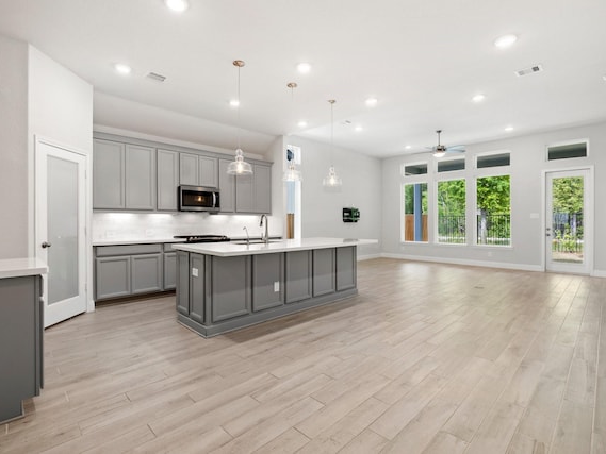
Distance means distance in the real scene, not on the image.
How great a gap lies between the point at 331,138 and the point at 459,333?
5.78 meters

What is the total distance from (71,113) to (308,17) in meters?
3.14

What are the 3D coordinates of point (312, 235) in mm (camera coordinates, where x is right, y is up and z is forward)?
(242, -216, 8323)

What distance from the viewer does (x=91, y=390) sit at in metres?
2.30

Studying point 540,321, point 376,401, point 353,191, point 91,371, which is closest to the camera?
point 376,401

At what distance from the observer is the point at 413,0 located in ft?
9.29

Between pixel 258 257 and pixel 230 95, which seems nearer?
pixel 258 257

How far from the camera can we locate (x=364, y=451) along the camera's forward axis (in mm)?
1696

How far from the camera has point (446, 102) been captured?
5.49 metres

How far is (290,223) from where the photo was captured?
801cm

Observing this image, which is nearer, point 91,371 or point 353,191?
point 91,371

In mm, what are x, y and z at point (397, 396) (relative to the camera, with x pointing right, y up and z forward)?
(650, -1162, 2244)

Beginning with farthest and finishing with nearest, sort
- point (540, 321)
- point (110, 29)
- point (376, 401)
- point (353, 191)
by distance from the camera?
point (353, 191), point (540, 321), point (110, 29), point (376, 401)

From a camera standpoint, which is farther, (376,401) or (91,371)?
(91,371)

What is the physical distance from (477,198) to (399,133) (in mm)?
2990

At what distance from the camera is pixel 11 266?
6.82 ft

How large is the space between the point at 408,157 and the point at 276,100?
19.6ft

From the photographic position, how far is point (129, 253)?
190 inches

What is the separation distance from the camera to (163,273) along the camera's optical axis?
521cm

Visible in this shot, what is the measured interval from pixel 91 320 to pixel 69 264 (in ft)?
2.49

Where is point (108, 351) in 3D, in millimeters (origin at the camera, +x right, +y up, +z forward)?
(-1810, -1156, 3010)

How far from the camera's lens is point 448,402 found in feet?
7.10

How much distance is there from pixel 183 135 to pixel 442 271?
248 inches
